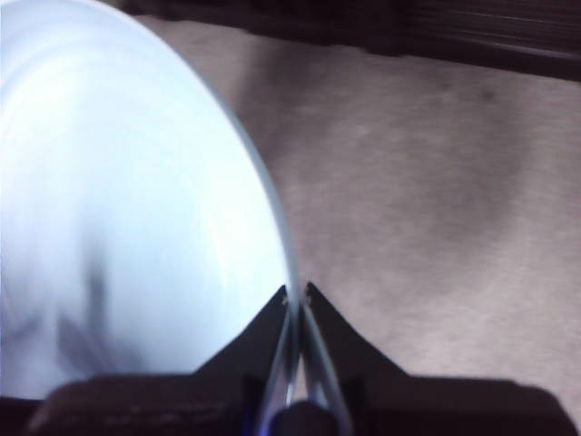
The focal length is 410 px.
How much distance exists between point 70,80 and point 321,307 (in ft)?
0.442

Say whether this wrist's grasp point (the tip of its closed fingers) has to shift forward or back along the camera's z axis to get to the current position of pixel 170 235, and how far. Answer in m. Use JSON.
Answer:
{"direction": "forward", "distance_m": 0.029}

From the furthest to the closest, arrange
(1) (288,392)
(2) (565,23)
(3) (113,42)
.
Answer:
(2) (565,23) > (3) (113,42) > (1) (288,392)

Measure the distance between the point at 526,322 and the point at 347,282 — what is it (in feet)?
0.351

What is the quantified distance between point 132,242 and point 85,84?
0.065 meters

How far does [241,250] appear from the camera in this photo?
14.8 centimetres

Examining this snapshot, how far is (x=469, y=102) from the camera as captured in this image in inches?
9.58

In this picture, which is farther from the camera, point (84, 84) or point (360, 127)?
point (360, 127)

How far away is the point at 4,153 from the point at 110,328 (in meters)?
0.092

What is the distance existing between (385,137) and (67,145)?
7.13 inches

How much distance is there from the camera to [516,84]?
0.232 m

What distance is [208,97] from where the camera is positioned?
141 millimetres

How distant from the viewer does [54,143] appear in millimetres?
175

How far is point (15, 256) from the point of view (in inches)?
7.70

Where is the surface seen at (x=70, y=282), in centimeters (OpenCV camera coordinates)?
(-10.4, 3.0, 18.9)

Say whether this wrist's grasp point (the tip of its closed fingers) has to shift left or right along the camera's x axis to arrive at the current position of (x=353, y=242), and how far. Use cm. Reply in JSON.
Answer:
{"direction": "right", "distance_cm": 3.8}

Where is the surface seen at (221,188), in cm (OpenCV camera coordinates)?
(-2.8, -1.0, 14.9)

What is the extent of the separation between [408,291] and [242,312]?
0.468 feet

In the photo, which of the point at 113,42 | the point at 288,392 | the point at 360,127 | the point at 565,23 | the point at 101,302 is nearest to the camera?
the point at 288,392

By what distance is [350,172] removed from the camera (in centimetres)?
27.7

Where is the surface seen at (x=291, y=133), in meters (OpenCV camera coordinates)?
(-0.004, -0.060, 0.297)

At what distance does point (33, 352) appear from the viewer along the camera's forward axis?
19.4 centimetres

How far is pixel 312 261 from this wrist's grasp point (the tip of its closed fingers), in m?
0.158

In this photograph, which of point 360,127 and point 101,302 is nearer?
point 101,302

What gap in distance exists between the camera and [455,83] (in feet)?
0.810

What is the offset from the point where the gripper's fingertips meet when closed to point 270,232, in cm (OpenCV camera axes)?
(-0.9, -2.0, 0.7)

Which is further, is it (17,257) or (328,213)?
(328,213)
